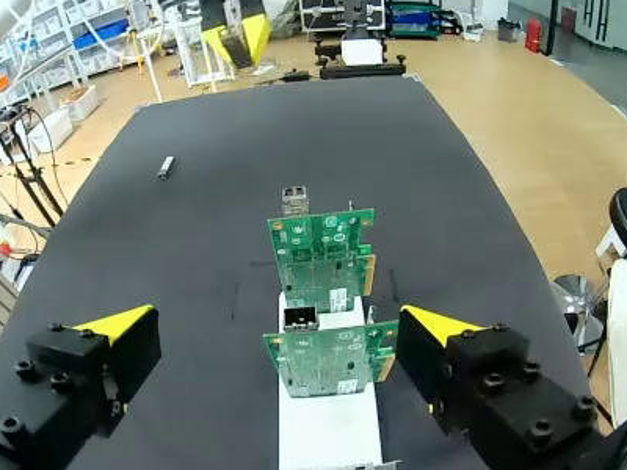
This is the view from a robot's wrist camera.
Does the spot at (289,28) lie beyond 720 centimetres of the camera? Nope
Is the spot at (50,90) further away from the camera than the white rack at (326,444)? Yep
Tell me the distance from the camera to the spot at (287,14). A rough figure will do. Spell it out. Two hundred eighty-three centimetres
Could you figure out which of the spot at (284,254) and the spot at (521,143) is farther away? The spot at (521,143)
